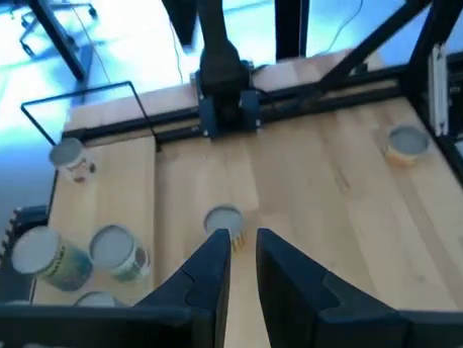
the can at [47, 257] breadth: 6 cm
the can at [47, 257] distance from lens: 44 cm
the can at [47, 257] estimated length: 12 cm
